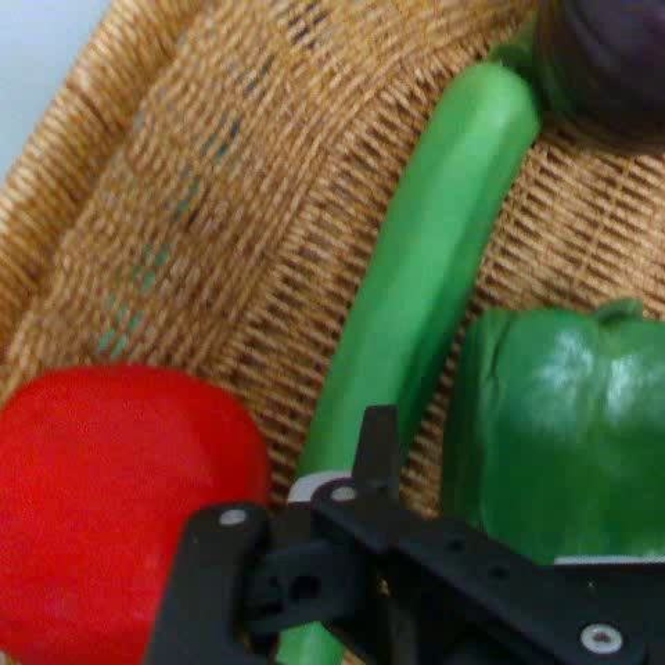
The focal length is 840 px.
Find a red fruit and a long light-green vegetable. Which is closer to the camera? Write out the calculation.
Red fruit: at (118, 500), depth: about 18.2 cm
Long light-green vegetable: at (431, 265), depth: about 22.2 cm
Compare the depths: 18.2 < 22.2
Answer: red fruit
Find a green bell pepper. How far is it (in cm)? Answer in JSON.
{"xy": [582, 417], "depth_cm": 19.5}
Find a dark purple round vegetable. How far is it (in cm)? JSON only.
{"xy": [651, 63], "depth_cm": 20.4}
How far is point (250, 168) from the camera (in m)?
0.24
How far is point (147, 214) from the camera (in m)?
0.24
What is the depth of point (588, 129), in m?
0.23
